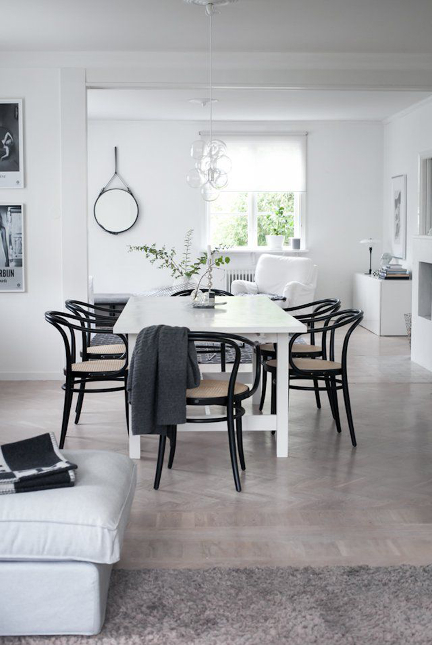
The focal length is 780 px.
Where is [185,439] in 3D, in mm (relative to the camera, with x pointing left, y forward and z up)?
(188, 4754, -712)

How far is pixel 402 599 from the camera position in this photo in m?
2.59

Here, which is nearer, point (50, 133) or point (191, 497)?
point (191, 497)

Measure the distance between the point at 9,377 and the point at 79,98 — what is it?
245cm

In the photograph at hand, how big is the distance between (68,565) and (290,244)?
909 centimetres

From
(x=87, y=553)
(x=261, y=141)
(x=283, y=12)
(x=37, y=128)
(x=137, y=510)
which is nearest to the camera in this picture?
(x=87, y=553)

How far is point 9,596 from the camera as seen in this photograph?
2336 millimetres

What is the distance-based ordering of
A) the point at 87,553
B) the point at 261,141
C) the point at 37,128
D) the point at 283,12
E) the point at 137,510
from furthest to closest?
the point at 261,141 > the point at 37,128 > the point at 283,12 > the point at 137,510 > the point at 87,553

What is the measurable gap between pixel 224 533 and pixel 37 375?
12.7 ft

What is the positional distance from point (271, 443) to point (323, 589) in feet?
6.60

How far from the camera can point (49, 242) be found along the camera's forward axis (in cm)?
665

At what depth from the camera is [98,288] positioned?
1115 centimetres

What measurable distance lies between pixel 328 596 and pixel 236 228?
879cm

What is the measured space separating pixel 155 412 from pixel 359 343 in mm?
5391

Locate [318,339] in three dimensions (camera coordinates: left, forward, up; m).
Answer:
(-1.21, 9.19, -0.20)

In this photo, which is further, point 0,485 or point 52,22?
point 52,22

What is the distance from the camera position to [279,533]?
3.23 meters

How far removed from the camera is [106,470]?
8.89 ft

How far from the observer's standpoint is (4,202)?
6570 millimetres

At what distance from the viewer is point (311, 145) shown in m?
11.0

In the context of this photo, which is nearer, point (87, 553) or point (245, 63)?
point (87, 553)

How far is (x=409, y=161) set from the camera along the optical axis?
959cm

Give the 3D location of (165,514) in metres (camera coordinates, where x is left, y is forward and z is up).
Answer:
(0.22, 3.46, -0.85)
